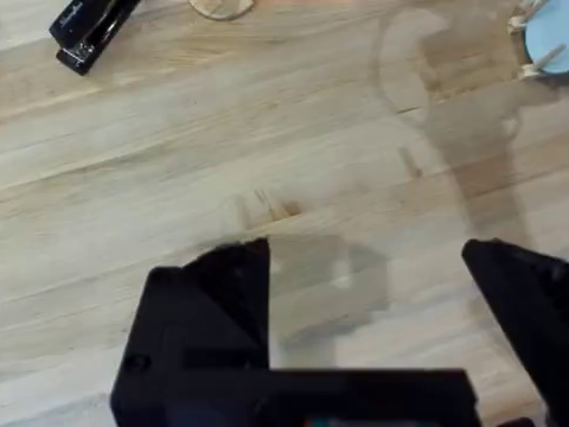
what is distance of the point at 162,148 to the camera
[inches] 21.7 in.
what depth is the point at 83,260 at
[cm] 52.8 cm.
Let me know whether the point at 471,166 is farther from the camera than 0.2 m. Yes.
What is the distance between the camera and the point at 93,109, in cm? 55.4 cm.
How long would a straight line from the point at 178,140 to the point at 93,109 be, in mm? 118 mm.
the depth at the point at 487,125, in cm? 58.1 cm.
